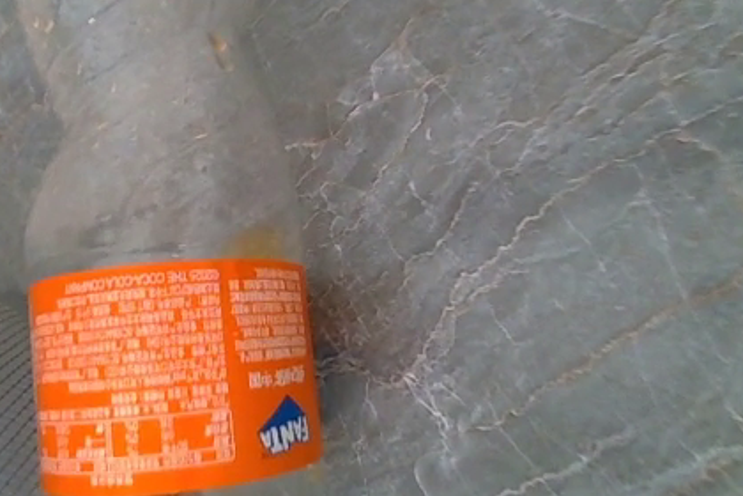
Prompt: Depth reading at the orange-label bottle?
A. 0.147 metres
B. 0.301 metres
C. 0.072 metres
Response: A

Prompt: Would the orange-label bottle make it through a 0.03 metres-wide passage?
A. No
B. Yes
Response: A

